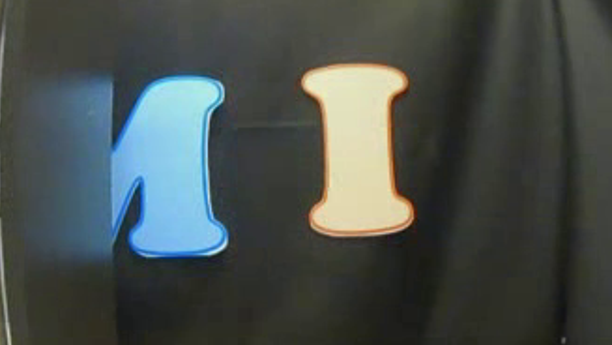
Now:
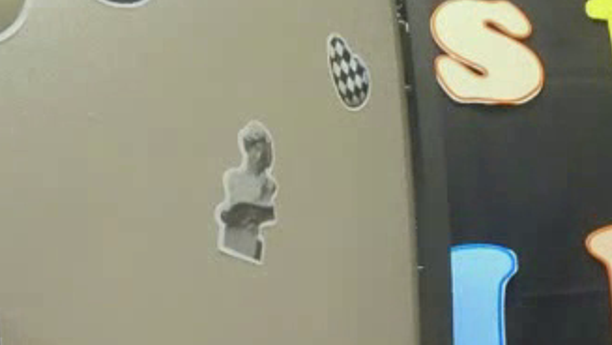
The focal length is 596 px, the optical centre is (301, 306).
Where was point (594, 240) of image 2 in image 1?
[310, 79]
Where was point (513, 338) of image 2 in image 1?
[216, 165]
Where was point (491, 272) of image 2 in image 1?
[197, 102]
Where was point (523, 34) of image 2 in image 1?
out of view
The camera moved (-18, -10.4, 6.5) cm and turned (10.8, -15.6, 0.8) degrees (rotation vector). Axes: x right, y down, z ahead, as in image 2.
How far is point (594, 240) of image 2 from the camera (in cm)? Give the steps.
Match in image 1: (310, 79)
Lens distortion: too large to triangulate
Depth by eye: about 76.0 cm
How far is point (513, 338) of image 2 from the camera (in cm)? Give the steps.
Match in image 1: (216, 165)
Lens distortion: too large to triangulate
Depth by eye: about 77.3 cm
